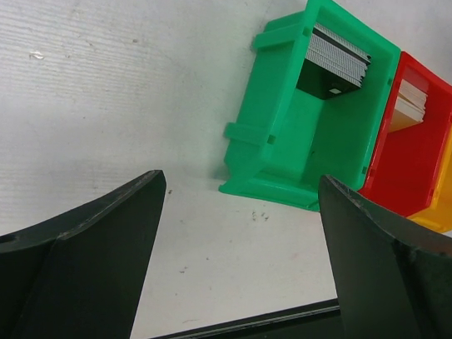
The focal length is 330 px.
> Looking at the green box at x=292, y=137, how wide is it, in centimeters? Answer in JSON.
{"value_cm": 13.1}
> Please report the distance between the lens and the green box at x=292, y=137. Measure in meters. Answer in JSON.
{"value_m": 0.359}
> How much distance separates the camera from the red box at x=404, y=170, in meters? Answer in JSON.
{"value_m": 0.403}
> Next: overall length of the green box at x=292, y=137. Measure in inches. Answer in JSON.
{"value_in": 7.3}
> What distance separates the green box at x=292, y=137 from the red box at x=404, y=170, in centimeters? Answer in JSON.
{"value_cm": 15.6}
